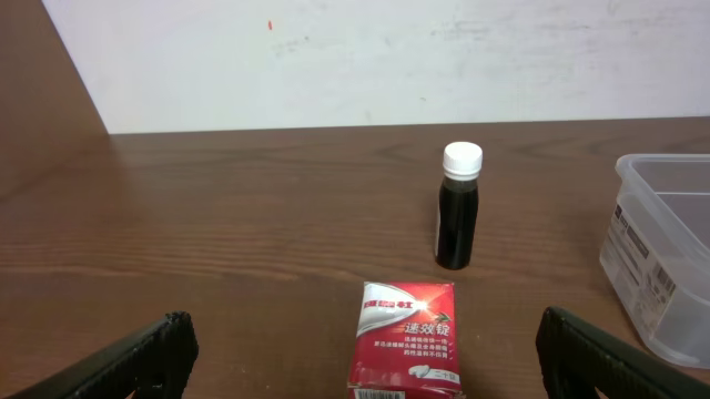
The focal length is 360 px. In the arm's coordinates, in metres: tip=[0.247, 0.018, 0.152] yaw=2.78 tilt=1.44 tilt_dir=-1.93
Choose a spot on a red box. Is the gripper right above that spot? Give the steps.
Red box: at (405, 360)
Going straight down, the gripper lands: below the image
Gap right in the image ~ 0.021 m
Gap up in the image ~ 0.055 m
Image right, in the arm's axes = (cos(yaw), sin(yaw)) = (cos(2.78), sin(2.78)) = (-0.935, 0.354)
Image up, in the arm's axes = (-sin(yaw), cos(yaw)) = (-0.354, -0.935)
Move = gap right * image right + gap up * image up = 0.021 * (-0.935, 0.354) + 0.055 * (-0.354, -0.935) = (-0.039, -0.044) m
Target = tip + move = (0.247, 0.018) + (-0.039, -0.044) = (0.208, -0.026) m
Distance to move = sqrt((-0.039)**2 + (-0.044)**2) = 0.059 m
Lined up (within 0.02 m)? 0.059 >= 0.02, so no
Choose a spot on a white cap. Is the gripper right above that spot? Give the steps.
White cap: at (462, 153)
Going straight down, the gripper lands: below the image
Gap right in the image ~ 0.077 m
Gap up in the image ~ 0.189 m
Image right, in the arm's axes = (cos(yaw), sin(yaw)) = (cos(2.78), sin(2.78)) = (-0.935, 0.354)
Image up, in the arm's axes = (-sin(yaw), cos(yaw)) = (-0.354, -0.935)
Move = gap right * image right + gap up * image up = 0.077 * (-0.935, 0.354) + 0.189 * (-0.354, -0.935) = (-0.139, -0.149) m
Target = tip + move = (0.247, 0.018) + (-0.139, -0.149) = (0.108, -0.131) m
Distance to move = sqrt((-0.139)**2 + (-0.149)**2) = 0.204 m
Lined up (within 0.02 m)? 0.204 >= 0.02, so no
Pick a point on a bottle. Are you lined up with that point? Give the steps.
Bottle: at (457, 193)
Going straight down, the gripper lands: below the image
Gap right in the image ~ 0.076 m
Gap up in the image ~ 0.184 m
Image right, in the arm's axes = (cos(yaw), sin(yaw)) = (cos(2.78), sin(2.78)) = (-0.935, 0.354)
Image up, in the arm's axes = (-sin(yaw), cos(yaw)) = (-0.354, -0.935)
Move = gap right * image right + gap up * image up = 0.076 * (-0.935, 0.354) + 0.184 * (-0.354, -0.935) = (-0.136, -0.145) m
Target = tip + move = (0.247, 0.018) + (-0.136, -0.145) = (0.111, -0.127) m
Distance to move = sqrt((-0.136)**2 + (-0.145)**2) = 0.199 m
Lined up (within 0.02 m)? 0.199 >= 0.02, so no
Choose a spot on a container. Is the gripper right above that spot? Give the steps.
Container: at (655, 259)
Going straight down, the gripper lands: below the image
Gap right in the image ~ 0.188 m
Gap up in the image ~ 0.111 m
Image right, in the arm's axes = (cos(yaw), sin(yaw)) = (cos(2.78), sin(2.78)) = (-0.935, 0.354)
Image up, in the arm's axes = (-sin(yaw), cos(yaw)) = (-0.354, -0.935)
Move = gap right * image right + gap up * image up = 0.188 * (-0.935, 0.354) + 0.111 * (-0.354, -0.935) = (-0.215, -0.037) m
Target = tip + move = (0.247, 0.018) + (-0.215, -0.037) = (0.032, -0.019) m
Distance to move = sqrt((-0.215)**2 + (-0.037)**2) = 0.218 m
Lined up (within 0.02 m)? 0.218 >= 0.02, so no
